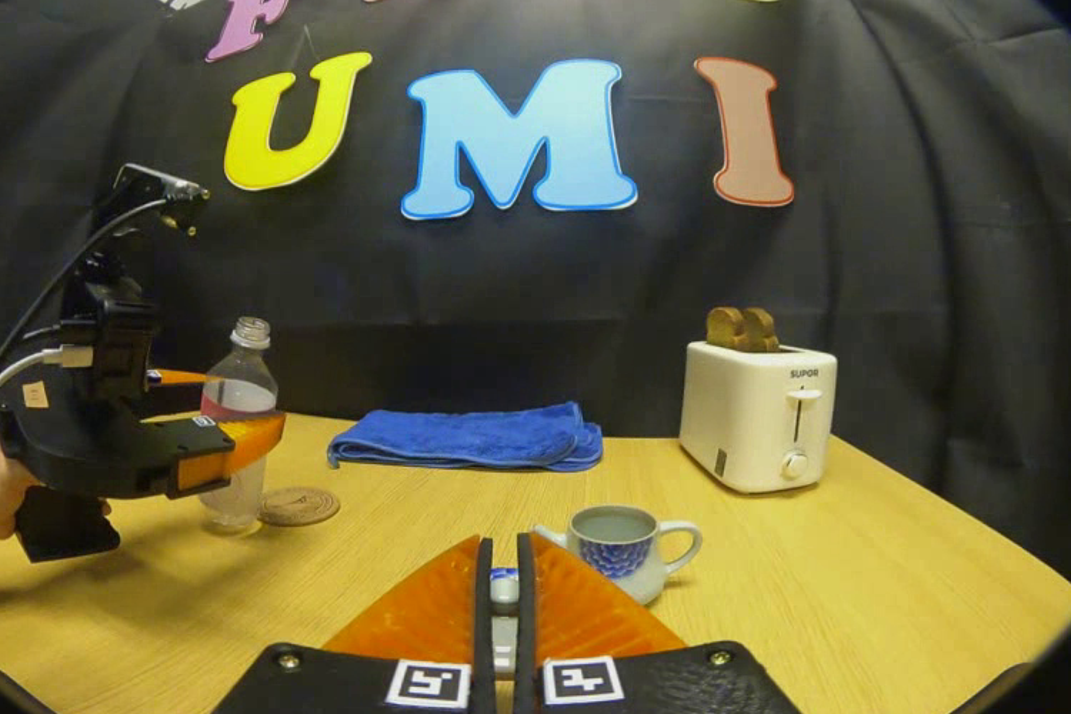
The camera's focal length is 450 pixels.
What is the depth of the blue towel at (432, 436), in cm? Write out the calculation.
Real size ≈ 35.2 cm
Edge pixels: (336, 436), (601, 436)
Apparent size = 601 - 336 = 265 px
Depth = focal length · real size / apparent size = 450 · 35.2 / 265 = 59.8 cm
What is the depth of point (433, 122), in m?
0.654
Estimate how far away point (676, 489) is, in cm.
45.3
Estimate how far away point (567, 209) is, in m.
0.635
